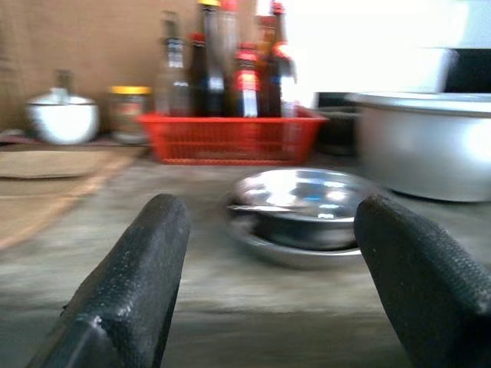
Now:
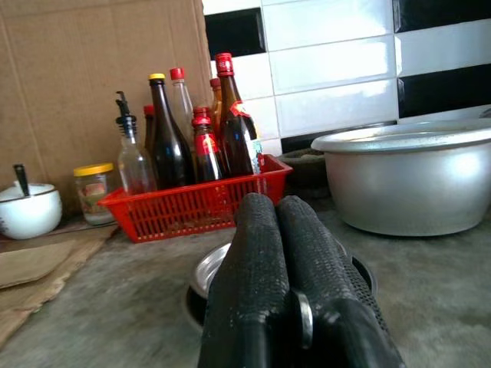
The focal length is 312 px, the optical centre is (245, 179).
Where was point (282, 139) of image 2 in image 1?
[317, 93]
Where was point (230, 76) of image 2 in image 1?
[282, 14]
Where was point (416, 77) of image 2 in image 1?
[472, 51]
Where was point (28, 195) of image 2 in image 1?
[68, 104]
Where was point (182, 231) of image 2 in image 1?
[210, 161]
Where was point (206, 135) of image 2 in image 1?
[251, 71]
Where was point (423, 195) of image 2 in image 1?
[453, 160]
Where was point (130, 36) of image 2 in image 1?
out of view
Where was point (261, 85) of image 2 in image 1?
[307, 33]
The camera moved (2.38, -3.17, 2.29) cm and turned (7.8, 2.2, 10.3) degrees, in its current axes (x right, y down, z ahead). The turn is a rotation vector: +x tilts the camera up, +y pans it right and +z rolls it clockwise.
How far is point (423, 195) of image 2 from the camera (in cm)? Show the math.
In image 1: (453, 160)
Lens distortion: small
Corrected for the turn = (453, 160) rotated by (-7.8, -2.2, -10.3) degrees = (432, 167)
Parallax in y = 167 - 195 = -28 px
Pixels from centre = 167 - 179 = -12 px
Depth = (focal length * move down - pixels from centre * move ahead) / parallax = (312 * (-3.17) - (-12) * 2.29) / (-28) = (-989.04 - (-27.48)) / (-28) = -961.56 / (-28) = 34.3 cm
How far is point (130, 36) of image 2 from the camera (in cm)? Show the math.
In image 1: out of view, so can't triangulate
Estimated depth ~ 63.8 cm
